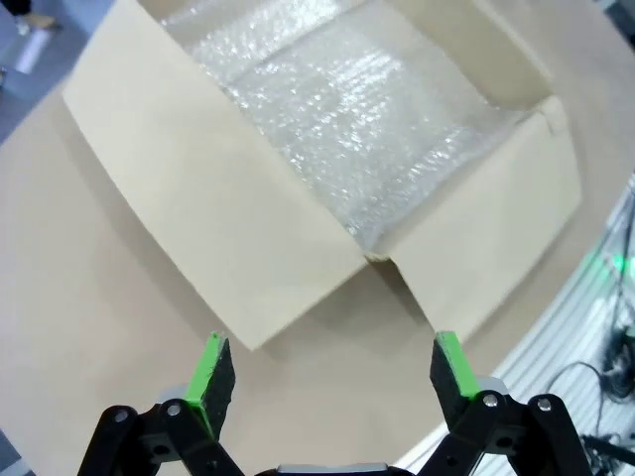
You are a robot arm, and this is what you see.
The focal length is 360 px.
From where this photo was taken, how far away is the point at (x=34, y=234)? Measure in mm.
approx. 315mm
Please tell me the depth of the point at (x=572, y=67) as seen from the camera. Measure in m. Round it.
approx. 0.39m
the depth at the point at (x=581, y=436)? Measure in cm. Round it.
approx. 51cm
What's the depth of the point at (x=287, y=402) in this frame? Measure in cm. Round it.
approx. 33cm
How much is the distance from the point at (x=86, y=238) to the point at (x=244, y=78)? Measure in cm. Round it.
approx. 23cm
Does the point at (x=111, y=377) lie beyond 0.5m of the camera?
no
